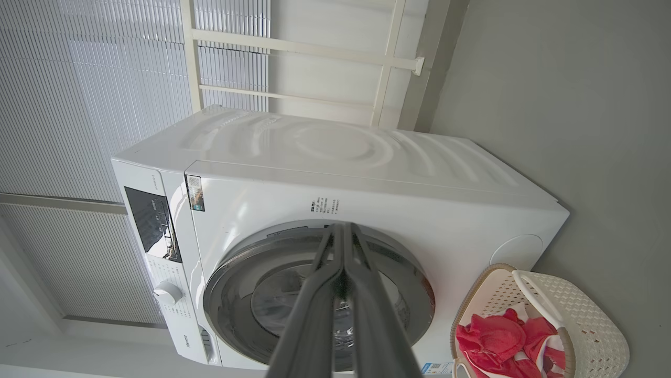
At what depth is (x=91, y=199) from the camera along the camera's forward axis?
179.7 centimetres

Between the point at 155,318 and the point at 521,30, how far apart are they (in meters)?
3.24

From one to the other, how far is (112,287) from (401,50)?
290.5 cm

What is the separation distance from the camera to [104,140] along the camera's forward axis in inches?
61.81

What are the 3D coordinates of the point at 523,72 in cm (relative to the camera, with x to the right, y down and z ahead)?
(50.6, -36.7, 66.4)

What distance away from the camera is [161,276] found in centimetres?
54.8

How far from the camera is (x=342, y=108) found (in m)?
1.43

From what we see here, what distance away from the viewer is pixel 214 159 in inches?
18.05

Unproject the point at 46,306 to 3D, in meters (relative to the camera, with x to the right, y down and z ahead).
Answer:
(-2.622, 0.881, 2.242)

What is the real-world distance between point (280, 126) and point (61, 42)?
1580 mm

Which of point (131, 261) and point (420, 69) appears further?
point (131, 261)

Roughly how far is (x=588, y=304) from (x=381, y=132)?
0.63 meters

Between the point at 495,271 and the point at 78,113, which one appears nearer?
the point at 495,271

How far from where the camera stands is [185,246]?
49.6 centimetres

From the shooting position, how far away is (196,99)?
4.109 feet

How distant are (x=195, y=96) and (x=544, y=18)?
1.36 metres

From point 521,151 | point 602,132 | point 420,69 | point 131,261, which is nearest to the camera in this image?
point 602,132

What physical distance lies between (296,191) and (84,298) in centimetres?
305.5

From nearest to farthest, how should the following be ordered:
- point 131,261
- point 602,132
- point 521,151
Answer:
point 602,132, point 521,151, point 131,261

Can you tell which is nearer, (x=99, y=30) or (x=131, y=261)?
(x=99, y=30)

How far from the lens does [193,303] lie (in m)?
0.59

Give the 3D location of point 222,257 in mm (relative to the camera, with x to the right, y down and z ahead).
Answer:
(-221, 93, 511)

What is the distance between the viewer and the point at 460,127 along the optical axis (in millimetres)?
953
